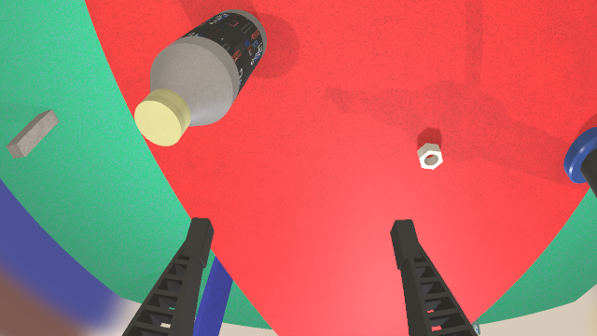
[request] Would pixel column 503, row 88 remain out ahead of the end effector after it moves 90mm forward?
[reply] Yes
[request] The gripper must shift which way to line up with the nut, left or right?
[reply] right
[request] so is the bottle left of the tool tip or what
[reply] Yes
[request] Of pixel column 325, row 231 and pixel column 437, row 37, which is nearer to your fingertips?
[reply] pixel column 437, row 37
[request] From the jaws, how far left or right is pixel column 503, row 88 in mm?
[reply] 206 right
[request] How far does the TCP still need to travel forward to reach the level of the bottle in mm? Digits only.
[reply] 66
